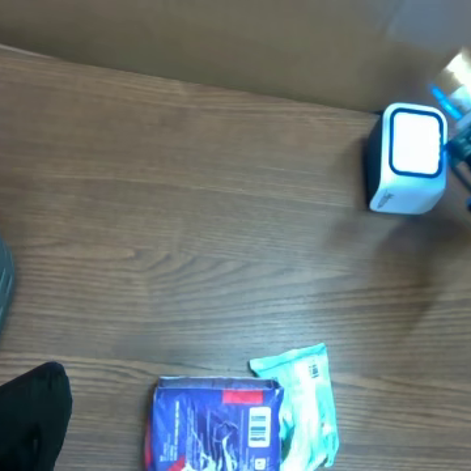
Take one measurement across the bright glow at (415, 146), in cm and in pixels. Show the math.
Actual size ≈ 7.3 cm
Endpoints: (414, 172), (418, 114)
Size in pixels = √((418 - 414)² + (172 - 114)²) = 58 px
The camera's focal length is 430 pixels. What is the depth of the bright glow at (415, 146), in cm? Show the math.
Depth = focal length × actual size / size in pixels = 430 × 7.3 / 58 = 54.1 cm
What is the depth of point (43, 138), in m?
0.517
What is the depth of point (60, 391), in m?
0.092
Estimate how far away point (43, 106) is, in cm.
53.3
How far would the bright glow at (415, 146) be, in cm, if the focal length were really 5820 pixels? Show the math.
Depth = focal length × actual size / size in pixels = 5820 × 7.3 / 58 = 732.5 cm
